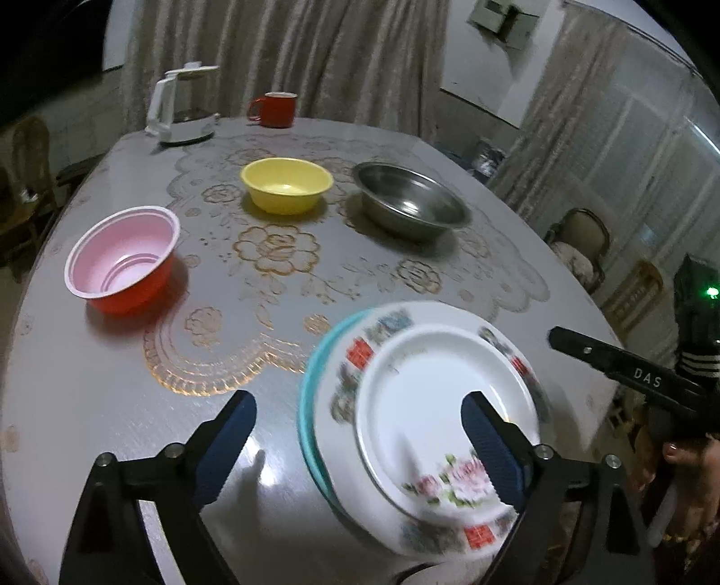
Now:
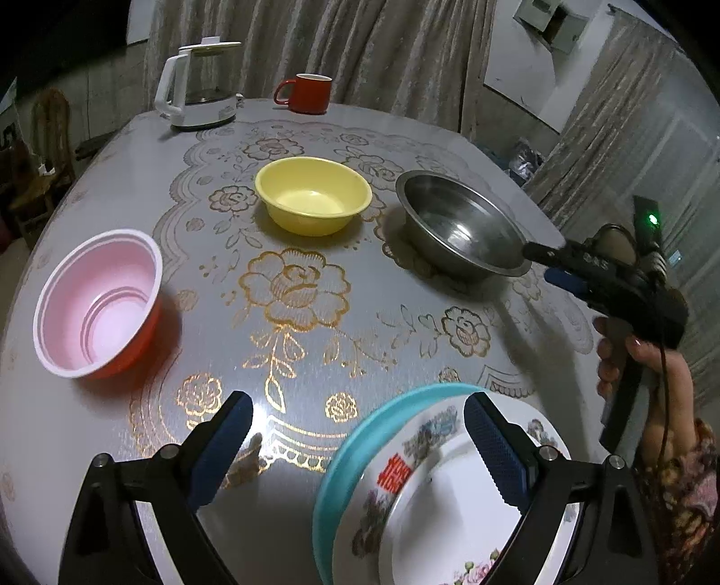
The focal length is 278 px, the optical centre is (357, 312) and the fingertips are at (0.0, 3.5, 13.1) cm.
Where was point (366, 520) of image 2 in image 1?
[341, 388]
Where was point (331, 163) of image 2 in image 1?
[299, 160]
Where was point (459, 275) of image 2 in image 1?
[411, 238]
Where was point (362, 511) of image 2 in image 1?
[336, 379]
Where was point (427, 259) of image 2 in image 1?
[383, 228]
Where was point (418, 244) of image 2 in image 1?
[374, 216]
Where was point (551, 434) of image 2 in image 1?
[503, 341]
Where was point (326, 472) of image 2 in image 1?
[306, 367]
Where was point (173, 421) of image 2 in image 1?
[181, 343]
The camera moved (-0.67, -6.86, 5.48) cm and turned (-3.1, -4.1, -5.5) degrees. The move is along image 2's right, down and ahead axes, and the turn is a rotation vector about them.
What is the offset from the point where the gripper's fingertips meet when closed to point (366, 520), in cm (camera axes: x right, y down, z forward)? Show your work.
Match in image 1: (341, 388)
Lens distortion: too large to triangulate
Depth by eye ≈ 11.2 cm
Right of the camera ≈ 0.4 cm
Down from the camera ≈ 10.6 cm
Offset = (right, down, depth) − fingertips = (0.4, 10.6, 11.2) − (0.0, 3.5, 13.1) = (0.4, 7.1, -1.9) cm
If I closed now, would that point be between the fingertips? no
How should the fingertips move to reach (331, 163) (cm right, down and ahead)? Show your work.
Match in image 1: (299, 160)
Lens distortion: too large to triangulate
Depth by eye ≈ 28.1 cm
Right of the camera ≈ -3.0 cm
Down from the camera ≈ -17.0 cm
Offset = (right, down, depth) − fingertips = (-3.0, -17.0, 28.1) − (0.0, 3.5, 13.1) = (-3.0, -20.5, 15.0) cm
If I closed now, would that point be between the fingertips? no
